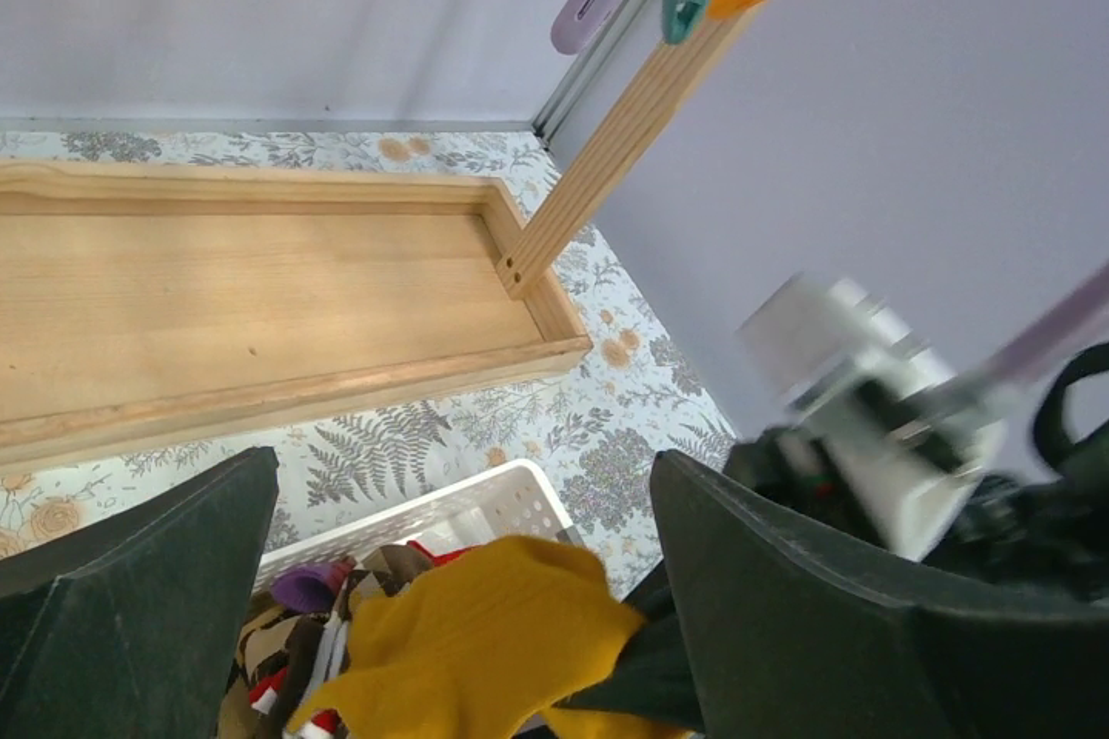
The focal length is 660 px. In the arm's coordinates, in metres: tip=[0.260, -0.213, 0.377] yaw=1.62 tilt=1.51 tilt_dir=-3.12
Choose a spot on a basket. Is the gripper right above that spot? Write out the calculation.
Basket: pixel (501, 504)
Where the gripper would land: (218, 710)
Error right in the picture ≈ 0.189 m
Error up in the picture ≈ 0.169 m
Picture right, in the arm's axes = (cos(yaw), sin(yaw)) = (cos(1.62), sin(1.62)) = (-0.049, 0.999)
Picture up, in the arm's axes = (-sin(yaw), cos(yaw)) = (-0.999, -0.049)
Move = error right × picture right + error up × picture up = 0.189 × (-0.049, 0.999) + 0.169 × (-0.999, -0.049) = (-0.178, 0.181) m
Goal = tip + move = (0.260, -0.213) + (-0.178, 0.181) = (0.082, -0.032) m
Length of the move = √((-0.178)² + 0.181²) = 0.254 m
Lined up (within 0.02 m)? 0.254 ≥ 0.02, so no
